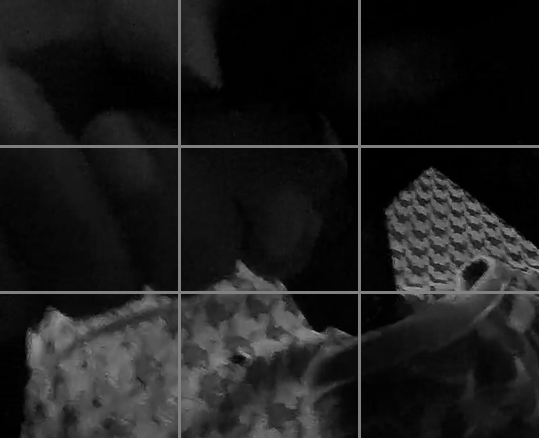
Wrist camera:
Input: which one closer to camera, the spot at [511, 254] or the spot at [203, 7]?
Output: the spot at [203, 7]
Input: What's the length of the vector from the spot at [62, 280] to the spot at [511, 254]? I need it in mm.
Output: 417 mm
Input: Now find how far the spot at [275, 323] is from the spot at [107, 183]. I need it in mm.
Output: 211 mm
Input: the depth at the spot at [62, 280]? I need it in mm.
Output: 69 mm
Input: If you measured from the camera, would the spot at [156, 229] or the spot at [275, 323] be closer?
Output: the spot at [156, 229]
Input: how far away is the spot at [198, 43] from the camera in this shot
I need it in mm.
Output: 72 mm
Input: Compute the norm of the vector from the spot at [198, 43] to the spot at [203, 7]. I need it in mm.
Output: 8 mm
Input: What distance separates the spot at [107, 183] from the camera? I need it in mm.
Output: 70 mm
